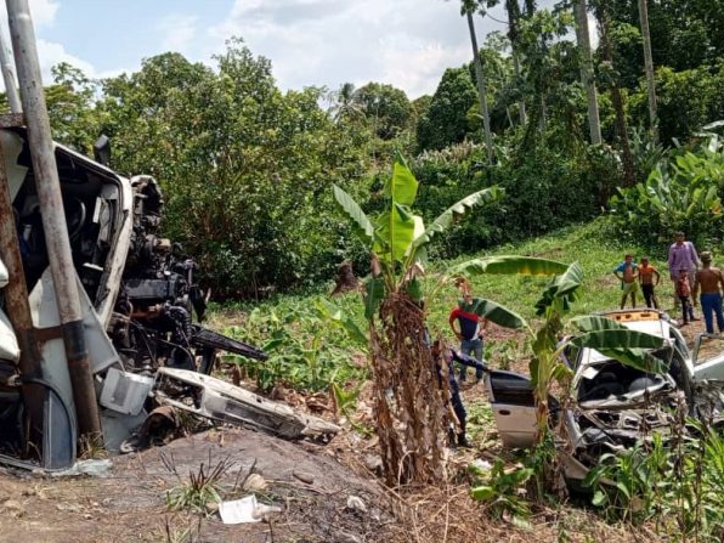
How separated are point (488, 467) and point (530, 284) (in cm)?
991

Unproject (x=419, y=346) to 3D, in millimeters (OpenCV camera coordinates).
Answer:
(493, 647, 6780)

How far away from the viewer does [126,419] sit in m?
6.87

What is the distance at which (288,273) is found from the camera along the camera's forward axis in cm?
2068

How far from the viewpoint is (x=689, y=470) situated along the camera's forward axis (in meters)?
6.20

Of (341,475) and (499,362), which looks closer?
(341,475)

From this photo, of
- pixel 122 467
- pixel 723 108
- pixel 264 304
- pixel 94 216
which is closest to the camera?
pixel 122 467

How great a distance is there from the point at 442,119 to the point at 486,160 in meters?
15.5

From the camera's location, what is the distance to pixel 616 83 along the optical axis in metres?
24.1

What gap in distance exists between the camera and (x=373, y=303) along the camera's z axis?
265 inches

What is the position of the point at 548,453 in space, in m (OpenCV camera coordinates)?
(1.64, 1.61, 7.03)

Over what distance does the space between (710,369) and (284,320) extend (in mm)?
6853

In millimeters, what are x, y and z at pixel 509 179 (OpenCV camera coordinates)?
(4753, -2980, 25636)

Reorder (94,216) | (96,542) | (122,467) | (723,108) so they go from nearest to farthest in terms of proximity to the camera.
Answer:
1. (96,542)
2. (122,467)
3. (94,216)
4. (723,108)

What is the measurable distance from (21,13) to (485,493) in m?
5.53

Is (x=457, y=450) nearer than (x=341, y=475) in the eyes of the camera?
No

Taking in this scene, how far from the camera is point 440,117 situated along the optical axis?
148ft

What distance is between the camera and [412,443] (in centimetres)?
687

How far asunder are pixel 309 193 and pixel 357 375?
30.5 feet

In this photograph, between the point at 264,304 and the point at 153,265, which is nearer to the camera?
the point at 153,265

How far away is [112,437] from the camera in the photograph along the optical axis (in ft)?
22.3

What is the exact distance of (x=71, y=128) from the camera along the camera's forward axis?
1750 centimetres

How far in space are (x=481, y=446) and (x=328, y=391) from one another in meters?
2.17
